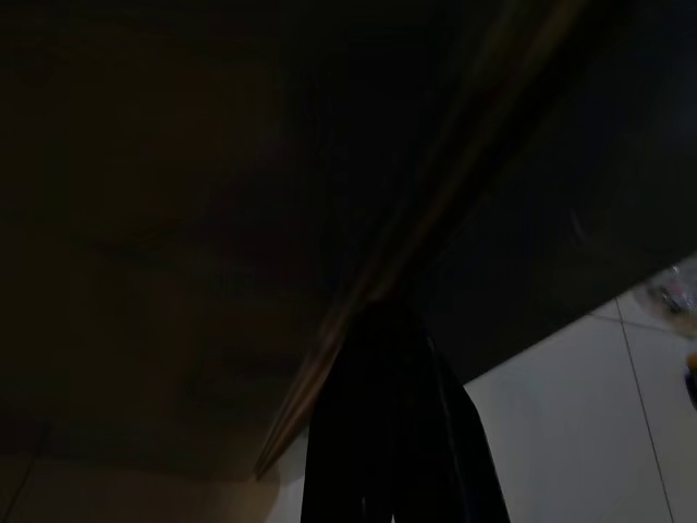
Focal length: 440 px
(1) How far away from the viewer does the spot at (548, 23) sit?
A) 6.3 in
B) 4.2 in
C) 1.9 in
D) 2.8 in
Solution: B)
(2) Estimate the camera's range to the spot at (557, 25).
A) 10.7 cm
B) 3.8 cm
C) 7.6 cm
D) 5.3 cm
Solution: A)
